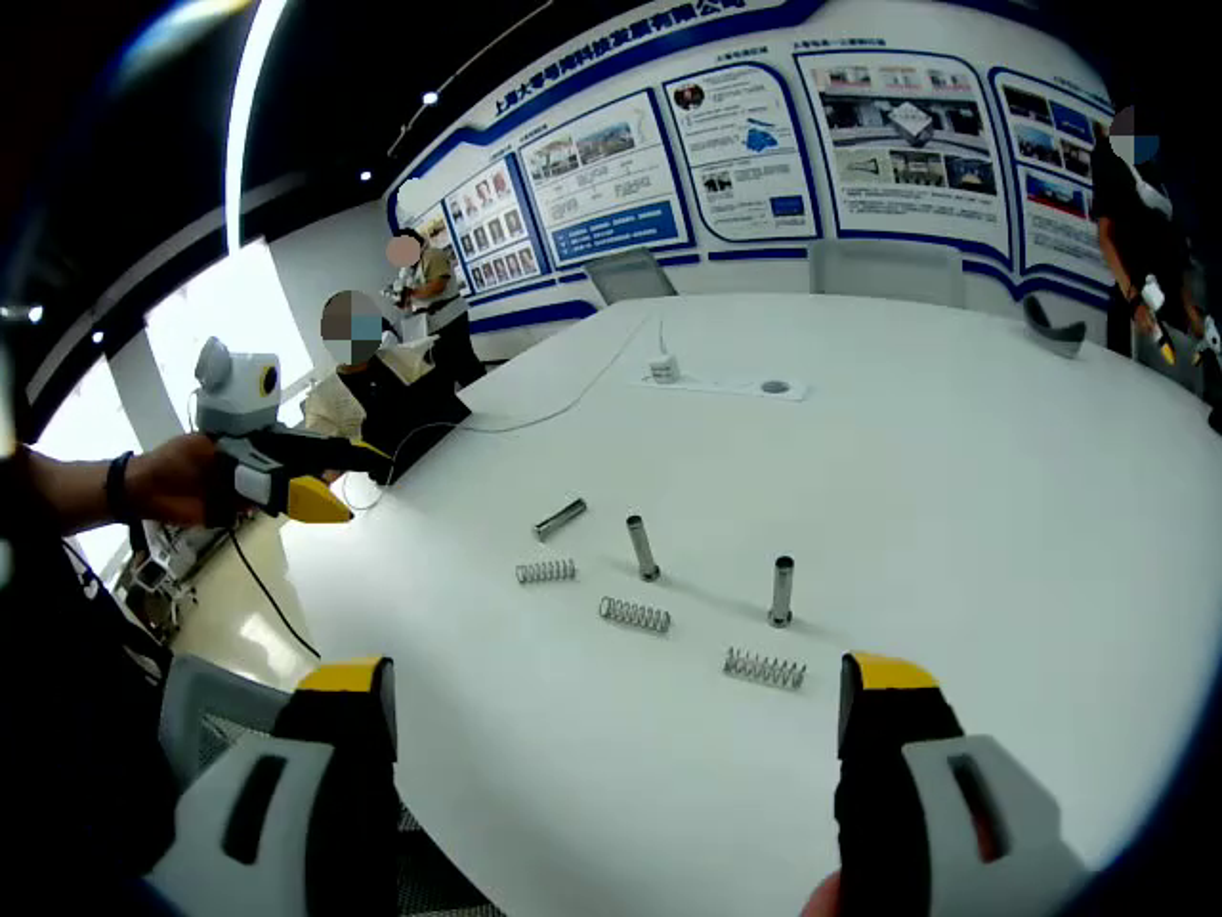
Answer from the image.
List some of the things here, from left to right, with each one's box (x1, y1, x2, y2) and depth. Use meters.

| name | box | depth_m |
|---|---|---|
| information poster | [411, 203, 470, 294] | 3.114 |
| information poster | [445, 160, 542, 292] | 2.863 |
| metal spring | [516, 558, 577, 585] | 0.335 |
| information poster | [521, 90, 689, 266] | 2.058 |
| gray chair | [584, 248, 676, 306] | 1.654 |
| metal spring | [600, 596, 670, 634] | 0.276 |
| metal pin | [626, 516, 661, 583] | 0.299 |
| white power strip | [634, 374, 810, 401] | 0.517 |
| white power adapter | [649, 319, 680, 384] | 0.577 |
| metal spring | [724, 648, 806, 690] | 0.222 |
| metal pin | [768, 556, 794, 629] | 0.236 |
| gray chair | [810, 239, 966, 309] | 0.727 |

